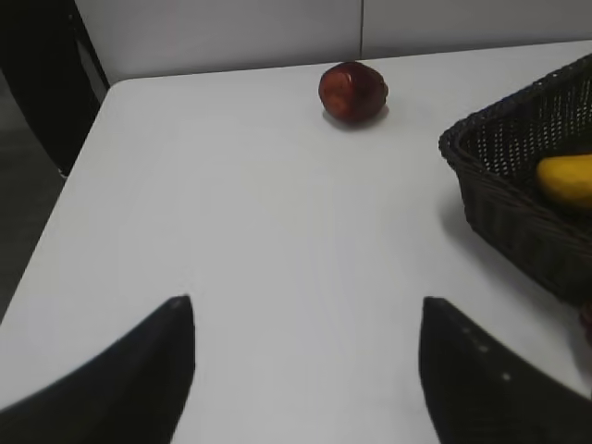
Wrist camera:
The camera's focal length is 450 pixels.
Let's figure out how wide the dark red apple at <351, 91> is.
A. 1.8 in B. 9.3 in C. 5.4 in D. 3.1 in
D. 3.1 in
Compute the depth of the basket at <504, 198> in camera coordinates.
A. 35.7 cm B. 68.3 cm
A. 35.7 cm
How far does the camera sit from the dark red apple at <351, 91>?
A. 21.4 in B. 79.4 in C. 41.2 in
A. 21.4 in
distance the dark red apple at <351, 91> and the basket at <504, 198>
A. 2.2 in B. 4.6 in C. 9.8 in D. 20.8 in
C. 9.8 in
